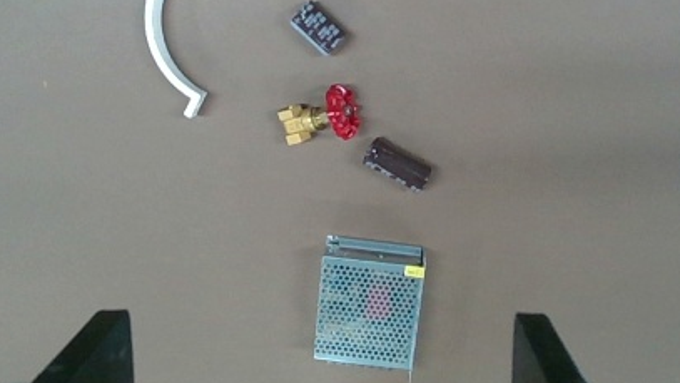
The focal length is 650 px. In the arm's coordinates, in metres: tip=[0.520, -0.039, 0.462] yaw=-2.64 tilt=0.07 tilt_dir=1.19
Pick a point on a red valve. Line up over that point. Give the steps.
Red valve: at (345, 112)
Where the gripper would land: (378, 104)
Error right in the image ≈ -0.029 m
Error up in the image ≈ -0.002 m
Image right, in the arm's axes = (cos(yaw), sin(yaw)) = (cos(-2.64), sin(-2.64)) = (-0.877, -0.481)
Image up, in the arm's axes = (-sin(yaw), cos(yaw)) = (0.481, -0.877)
Move = error right × image right + error up × image up = -0.029 × (-0.877, -0.481) + (-0.002) × (0.481, -0.877) = (0.024, 0.016) m
Target = tip + move = (0.520, -0.039) + (0.024, 0.016) = (0.544, -0.023) m
Length of the move = √(0.024² + 0.016²) = 0.029 m
Lined up before the move (within 0.02 m)? 0.029 ≥ 0.02, so no
